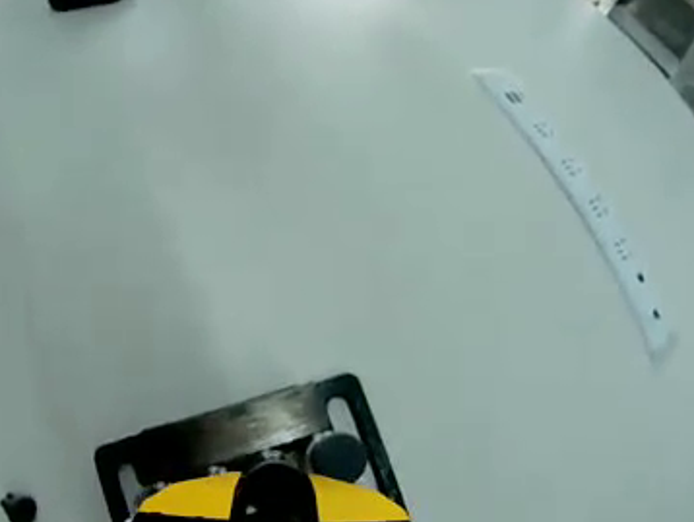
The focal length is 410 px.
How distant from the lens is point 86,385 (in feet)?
0.56

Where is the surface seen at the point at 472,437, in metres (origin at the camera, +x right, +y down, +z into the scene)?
(0.073, 0.095, 0.208)

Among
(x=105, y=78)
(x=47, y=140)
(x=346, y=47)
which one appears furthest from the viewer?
(x=346, y=47)

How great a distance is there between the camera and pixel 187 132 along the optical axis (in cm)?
25.4

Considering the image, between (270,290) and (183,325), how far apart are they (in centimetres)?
5.0

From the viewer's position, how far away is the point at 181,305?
0.666 feet

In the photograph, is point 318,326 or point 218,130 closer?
point 318,326

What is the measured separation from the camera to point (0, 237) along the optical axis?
19.1 centimetres

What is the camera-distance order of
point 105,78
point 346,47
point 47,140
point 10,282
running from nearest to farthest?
point 10,282, point 47,140, point 105,78, point 346,47

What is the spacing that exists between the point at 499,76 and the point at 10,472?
0.50 metres

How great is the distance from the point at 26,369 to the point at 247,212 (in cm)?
15.7

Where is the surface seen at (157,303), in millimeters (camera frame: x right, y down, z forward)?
(-99, 22, 200)

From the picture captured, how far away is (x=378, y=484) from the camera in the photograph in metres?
0.18

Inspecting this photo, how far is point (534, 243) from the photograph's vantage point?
0.28 m

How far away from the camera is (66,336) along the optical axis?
0.18 meters

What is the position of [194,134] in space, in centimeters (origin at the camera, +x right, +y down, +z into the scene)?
(-9.9, -8.6, 25.4)

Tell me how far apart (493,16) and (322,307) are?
0.46m

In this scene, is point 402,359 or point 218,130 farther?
point 218,130

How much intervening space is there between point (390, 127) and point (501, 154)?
0.10 m

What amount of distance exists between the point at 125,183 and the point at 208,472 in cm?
18.3

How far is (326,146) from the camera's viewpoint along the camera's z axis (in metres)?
0.27

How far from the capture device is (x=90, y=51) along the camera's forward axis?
27.8cm

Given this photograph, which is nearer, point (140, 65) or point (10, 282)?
point (10, 282)
